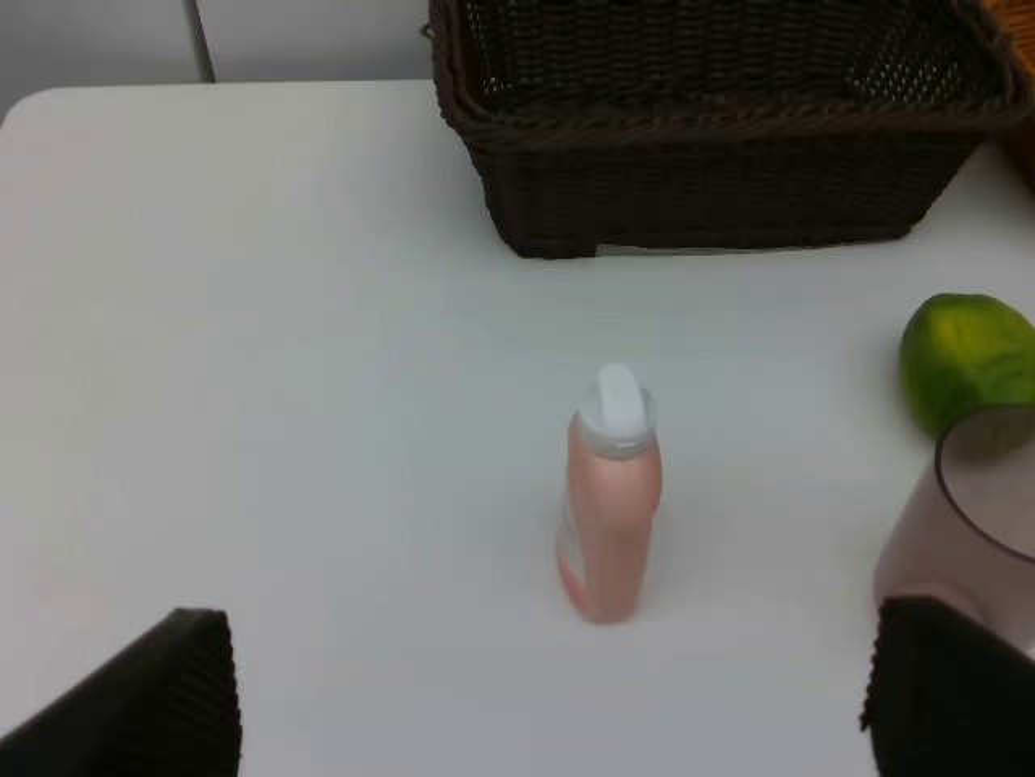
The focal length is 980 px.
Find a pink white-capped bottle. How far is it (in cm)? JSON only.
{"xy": [613, 518], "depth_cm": 34.5}
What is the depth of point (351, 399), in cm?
47.3
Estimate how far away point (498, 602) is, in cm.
40.8
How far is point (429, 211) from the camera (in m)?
0.562
